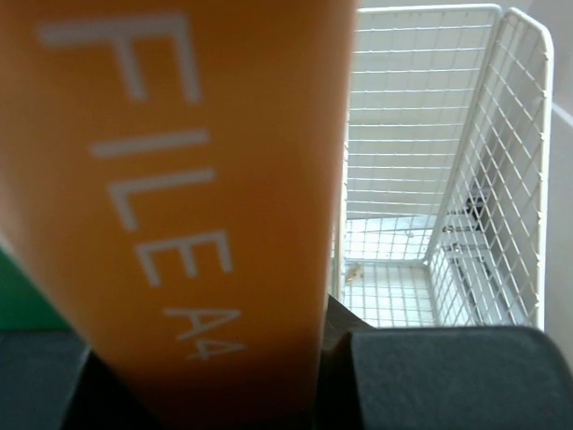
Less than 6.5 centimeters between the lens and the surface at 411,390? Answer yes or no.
yes

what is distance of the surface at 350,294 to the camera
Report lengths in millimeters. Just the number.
374

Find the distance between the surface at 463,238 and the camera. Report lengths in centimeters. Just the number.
42.1

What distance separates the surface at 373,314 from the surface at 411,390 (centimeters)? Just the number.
34.3

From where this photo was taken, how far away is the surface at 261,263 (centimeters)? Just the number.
3.8

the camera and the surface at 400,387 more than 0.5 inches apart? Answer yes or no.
yes

